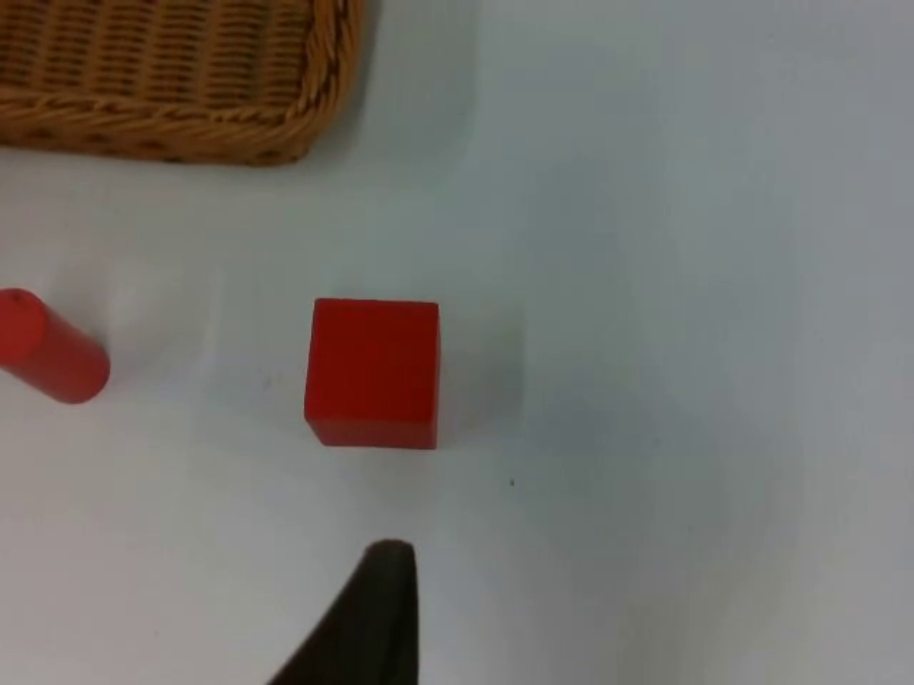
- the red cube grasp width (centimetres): 4.9
